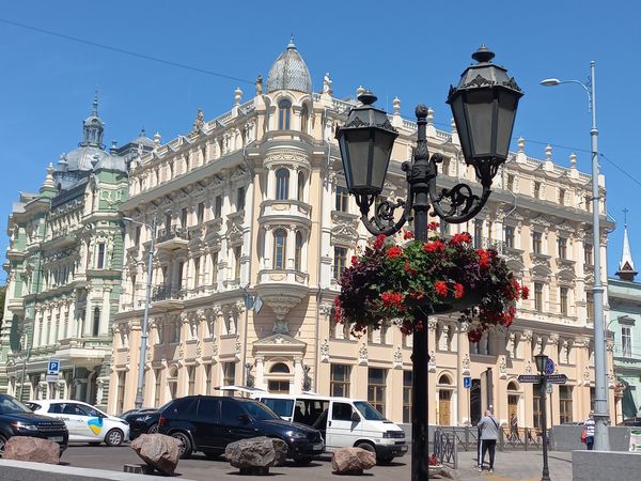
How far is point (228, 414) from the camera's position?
2092 centimetres

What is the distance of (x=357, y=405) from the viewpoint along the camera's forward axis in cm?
2458

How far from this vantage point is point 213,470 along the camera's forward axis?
18172 mm

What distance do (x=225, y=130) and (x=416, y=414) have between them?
42208mm

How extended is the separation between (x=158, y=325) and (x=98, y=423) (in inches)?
974

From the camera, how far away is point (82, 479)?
22.2ft

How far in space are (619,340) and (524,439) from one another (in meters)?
28.8

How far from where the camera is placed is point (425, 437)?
6715 mm

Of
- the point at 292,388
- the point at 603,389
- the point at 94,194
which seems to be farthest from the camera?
the point at 94,194

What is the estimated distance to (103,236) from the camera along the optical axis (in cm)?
5734

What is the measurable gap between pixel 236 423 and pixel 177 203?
31.9 meters

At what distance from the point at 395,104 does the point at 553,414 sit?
21126 mm

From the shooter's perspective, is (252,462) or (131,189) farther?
(131,189)

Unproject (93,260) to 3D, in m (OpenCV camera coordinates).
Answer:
(-15.53, 1.35, 57.19)

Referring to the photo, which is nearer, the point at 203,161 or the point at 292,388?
the point at 292,388

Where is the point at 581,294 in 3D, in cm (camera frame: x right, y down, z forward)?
(1723, 356, 5512)

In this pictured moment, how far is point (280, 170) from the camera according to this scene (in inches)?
1705

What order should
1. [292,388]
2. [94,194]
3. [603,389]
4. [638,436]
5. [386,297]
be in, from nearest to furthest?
[386,297] → [638,436] → [603,389] → [292,388] → [94,194]

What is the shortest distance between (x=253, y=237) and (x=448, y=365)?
1352 centimetres

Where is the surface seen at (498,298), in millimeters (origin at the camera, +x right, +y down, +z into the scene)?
(1677, 549, 7883)

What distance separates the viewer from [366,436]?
2397 cm

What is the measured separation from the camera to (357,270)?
26.4ft

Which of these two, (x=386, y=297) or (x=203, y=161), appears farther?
(x=203, y=161)
